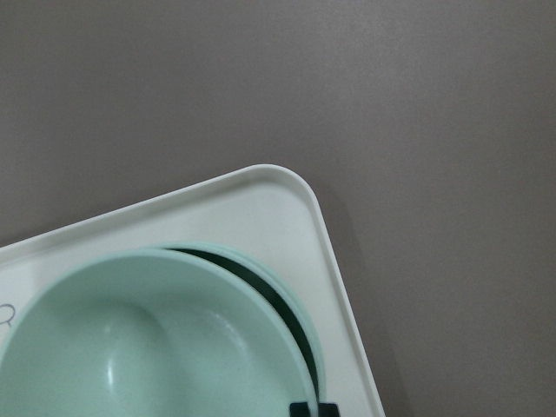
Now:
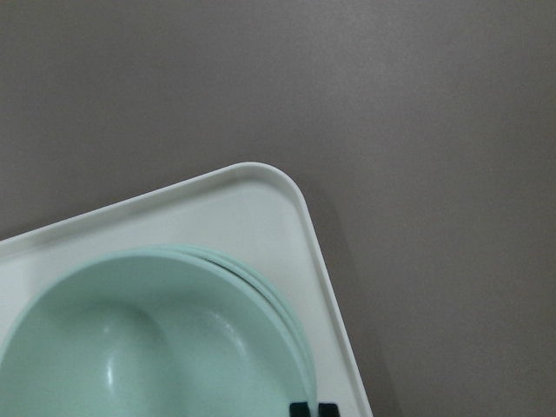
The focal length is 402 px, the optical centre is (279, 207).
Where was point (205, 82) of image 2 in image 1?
[220, 87]
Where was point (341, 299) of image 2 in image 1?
[353, 297]
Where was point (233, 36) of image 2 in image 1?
[247, 42]
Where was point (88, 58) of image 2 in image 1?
[107, 63]
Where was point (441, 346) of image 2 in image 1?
[451, 344]
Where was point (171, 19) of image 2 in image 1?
[187, 26]
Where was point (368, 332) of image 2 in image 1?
[379, 330]
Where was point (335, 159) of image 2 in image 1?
[347, 161]
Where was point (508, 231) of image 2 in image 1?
[516, 232]
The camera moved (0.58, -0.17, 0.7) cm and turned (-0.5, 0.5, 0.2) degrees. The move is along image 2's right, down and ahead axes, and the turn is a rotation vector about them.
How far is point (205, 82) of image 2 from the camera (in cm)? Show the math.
Same point in image 1: (220, 87)
Lens distortion: small
Corrected for the turn = (220, 87) rotated by (0.5, -0.5, -0.2) degrees = (216, 83)
Disparity in x = 216 - 205 = 11 px
Pixels from centre = 216 - 279 = -63 px
Depth = (focal length * move right - pixels from centre * move ahead) / disparity = (402 * 0.58 - (-63) * 0.7) / 11 = (233.16 - (-44.1)) / 11 = 277.26 / 11 = 25.2 cm
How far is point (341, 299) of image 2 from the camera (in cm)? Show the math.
Same point in image 1: (353, 297)
Lens distortion: small
Corrected for the turn = (353, 297) rotated by (0.5, -0.5, -0.2) degrees = (350, 293)
Disparity in x = 350 - 341 = 9 px, too small to triangulate
Depth ~ 23.9 cm
